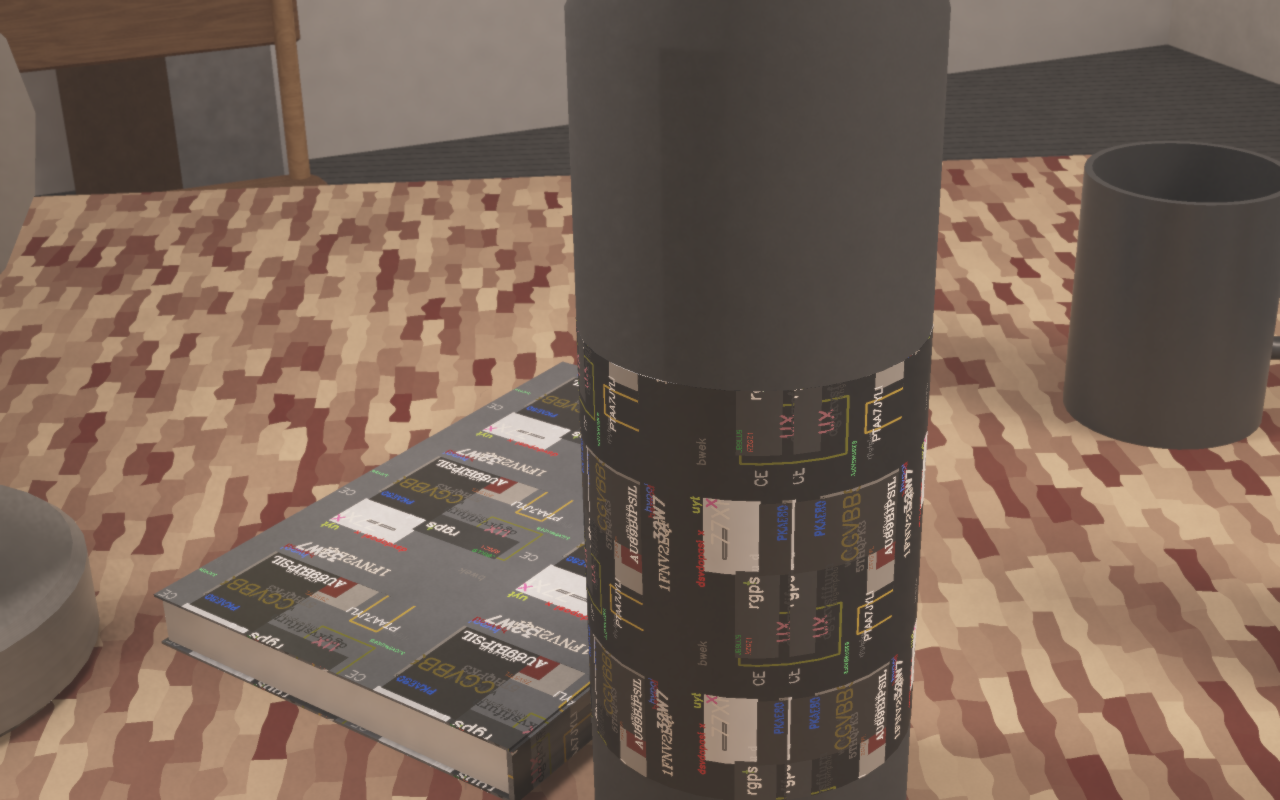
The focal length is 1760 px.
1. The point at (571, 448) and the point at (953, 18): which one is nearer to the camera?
point at (571, 448)
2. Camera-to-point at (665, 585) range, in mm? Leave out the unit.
425
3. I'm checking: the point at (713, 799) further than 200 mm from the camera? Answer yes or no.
yes
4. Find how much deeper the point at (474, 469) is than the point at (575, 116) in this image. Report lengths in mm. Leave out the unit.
257
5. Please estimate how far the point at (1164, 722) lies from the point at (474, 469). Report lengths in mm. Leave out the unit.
262
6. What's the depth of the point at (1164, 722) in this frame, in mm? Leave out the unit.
538
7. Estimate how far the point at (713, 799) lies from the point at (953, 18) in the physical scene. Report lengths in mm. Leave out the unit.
4182
